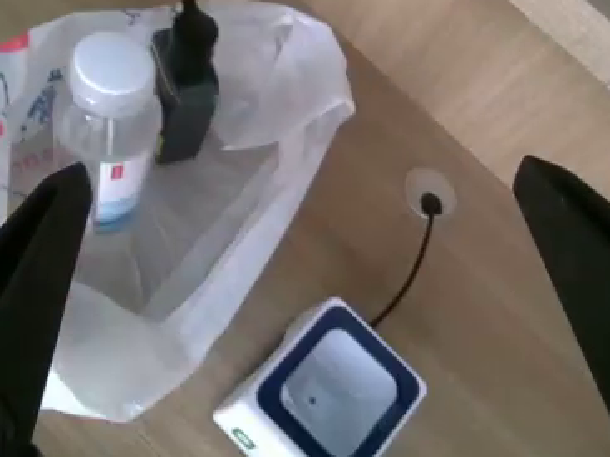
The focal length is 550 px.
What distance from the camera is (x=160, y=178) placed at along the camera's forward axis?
0.43 metres

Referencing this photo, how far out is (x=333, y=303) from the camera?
1.296 feet

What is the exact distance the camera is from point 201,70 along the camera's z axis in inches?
14.17

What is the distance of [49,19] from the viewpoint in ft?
1.35

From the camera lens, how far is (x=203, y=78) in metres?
0.36

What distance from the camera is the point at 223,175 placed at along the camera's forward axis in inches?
17.60

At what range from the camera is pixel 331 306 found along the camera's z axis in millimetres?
394
